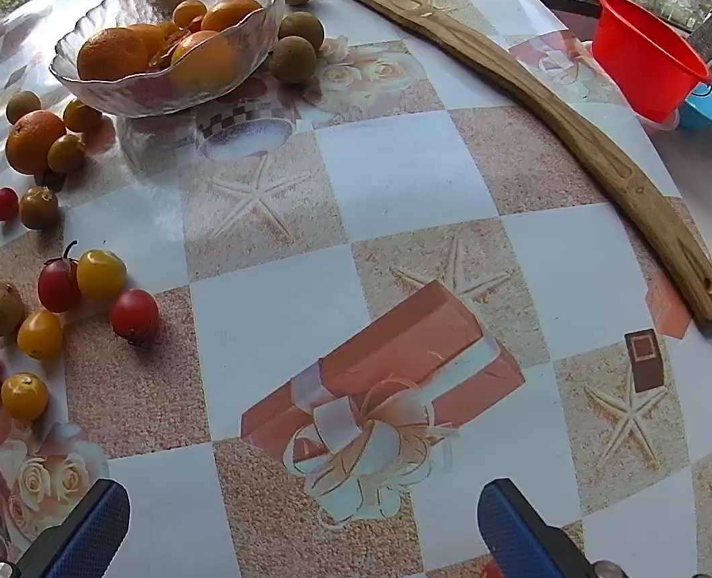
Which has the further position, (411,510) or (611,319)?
(611,319)

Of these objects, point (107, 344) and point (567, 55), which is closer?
point (107, 344)

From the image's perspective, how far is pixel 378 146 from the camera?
0.598 feet

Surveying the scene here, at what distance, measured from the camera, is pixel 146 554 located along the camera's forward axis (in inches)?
4.68

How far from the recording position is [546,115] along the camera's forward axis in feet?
0.601

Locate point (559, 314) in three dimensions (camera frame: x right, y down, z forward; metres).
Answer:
(0.083, 0.007, 0.155)

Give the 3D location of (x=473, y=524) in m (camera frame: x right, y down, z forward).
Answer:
(0.045, 0.081, 0.127)

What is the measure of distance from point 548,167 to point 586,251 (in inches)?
1.76

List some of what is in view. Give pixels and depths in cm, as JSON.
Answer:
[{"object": "patterned tablecloth", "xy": [380, 175], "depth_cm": 17.6}]

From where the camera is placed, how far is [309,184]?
17.4 cm

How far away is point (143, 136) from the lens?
189mm

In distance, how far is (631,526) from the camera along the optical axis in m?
0.123

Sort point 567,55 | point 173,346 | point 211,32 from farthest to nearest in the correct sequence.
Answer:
point 567,55, point 211,32, point 173,346

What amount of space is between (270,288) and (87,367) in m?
0.086

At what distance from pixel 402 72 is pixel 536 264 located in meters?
0.121

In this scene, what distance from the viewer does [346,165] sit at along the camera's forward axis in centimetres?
17.8

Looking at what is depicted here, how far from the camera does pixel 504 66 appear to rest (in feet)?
0.627

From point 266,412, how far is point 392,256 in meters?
0.076
